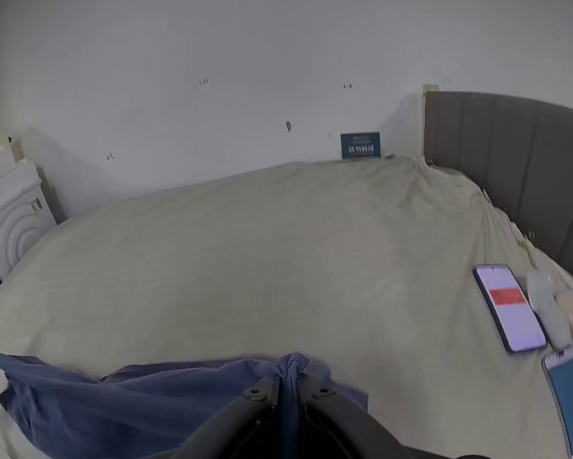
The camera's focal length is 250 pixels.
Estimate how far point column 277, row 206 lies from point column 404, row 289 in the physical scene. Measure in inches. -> 16.2 inches.
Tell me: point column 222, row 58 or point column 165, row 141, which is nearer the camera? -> Point column 222, row 58.
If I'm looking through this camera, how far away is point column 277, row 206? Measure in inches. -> 26.2 inches.
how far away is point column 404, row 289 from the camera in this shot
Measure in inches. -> 13.2 inches.
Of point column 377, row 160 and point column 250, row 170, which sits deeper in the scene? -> Point column 250, row 170.
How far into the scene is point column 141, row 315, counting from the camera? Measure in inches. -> 14.7 inches.
